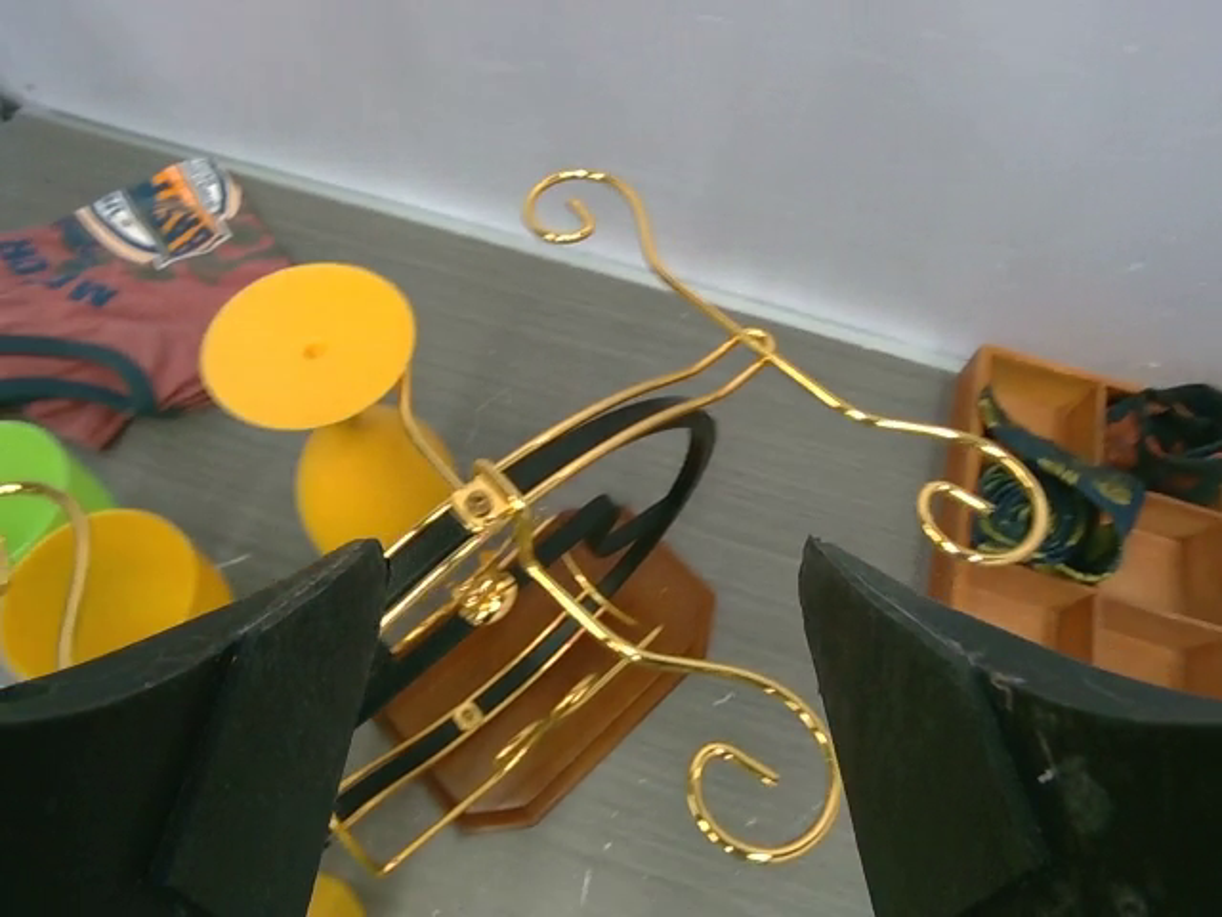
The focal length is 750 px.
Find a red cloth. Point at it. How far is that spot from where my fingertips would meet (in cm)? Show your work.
Where the fingertips would meet: at (589, 557), depth ≈ 14.9 cm
Red cloth: at (128, 276), depth ≈ 60.1 cm
Forward = object depth − fingertip depth = 60.1 − 14.9 = 45.2 cm
Right of the fingertips ≈ -37.9 cm
Down from the fingertips ≈ -17.2 cm
Straight-line distance = √(forward² + right² + down²) = √(45.2² + (-37.9)² + (-17.2)²) = 61.4 cm
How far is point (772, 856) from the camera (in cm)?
43.6
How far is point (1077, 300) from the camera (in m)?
0.537
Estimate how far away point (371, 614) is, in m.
0.142
